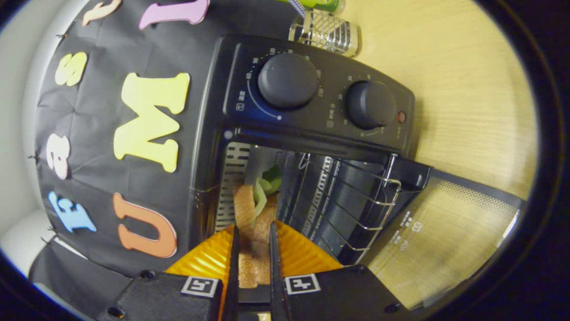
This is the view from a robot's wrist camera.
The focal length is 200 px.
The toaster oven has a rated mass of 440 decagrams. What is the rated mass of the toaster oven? The rated mass of the toaster oven is 440 decagrams.
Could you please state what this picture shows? The picture shows a gripper with orange pads reaching towards bread with a green filling inside an open black toaster oven.
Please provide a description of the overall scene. A two-jawed gripper with orange ribbed pads reaches into a black toaster oven, where there is bread with something green. Colourful letters are attached to a dark cloth beside the oven. A light wooden surface lies on the other side.
Find the depth of the toaster oven at (218, 125). (Unit: mm) It's 99 millimeters away.
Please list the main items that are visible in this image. Toaster oven, bread with green filling, gripper jaws, colourful letters, dark cloth, metal grater-like object, wooden surface
